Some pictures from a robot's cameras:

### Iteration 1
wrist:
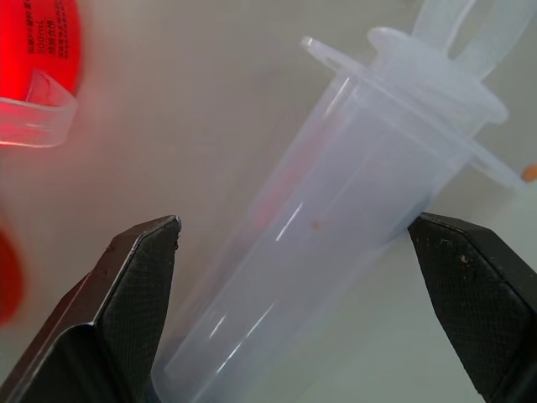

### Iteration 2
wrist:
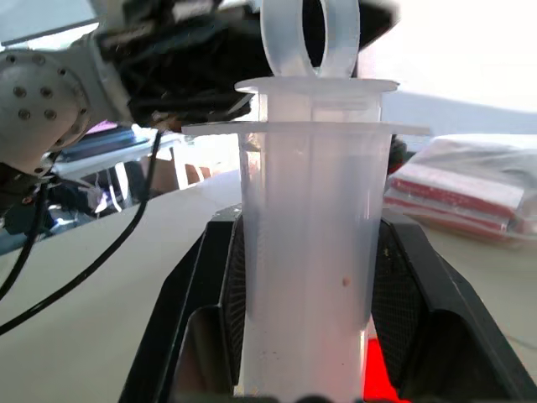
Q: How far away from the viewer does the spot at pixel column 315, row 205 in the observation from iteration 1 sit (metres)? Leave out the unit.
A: 0.098
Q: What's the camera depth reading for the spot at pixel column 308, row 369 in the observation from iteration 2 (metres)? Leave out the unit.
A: 0.086
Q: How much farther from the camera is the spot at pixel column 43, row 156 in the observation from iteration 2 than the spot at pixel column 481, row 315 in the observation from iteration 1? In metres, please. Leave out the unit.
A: 0.129
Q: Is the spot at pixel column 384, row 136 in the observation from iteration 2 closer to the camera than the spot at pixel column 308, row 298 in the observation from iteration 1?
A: yes
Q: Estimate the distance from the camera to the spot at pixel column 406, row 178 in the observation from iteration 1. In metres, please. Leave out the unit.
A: 0.087
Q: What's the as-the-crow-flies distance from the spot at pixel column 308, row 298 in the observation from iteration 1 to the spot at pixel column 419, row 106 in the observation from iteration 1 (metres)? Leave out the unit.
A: 0.062
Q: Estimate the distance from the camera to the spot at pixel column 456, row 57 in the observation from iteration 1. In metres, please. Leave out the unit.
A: 0.083
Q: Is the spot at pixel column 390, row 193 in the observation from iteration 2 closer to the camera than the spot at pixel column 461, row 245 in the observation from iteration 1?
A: no
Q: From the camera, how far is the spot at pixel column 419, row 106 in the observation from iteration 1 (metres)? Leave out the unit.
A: 0.085
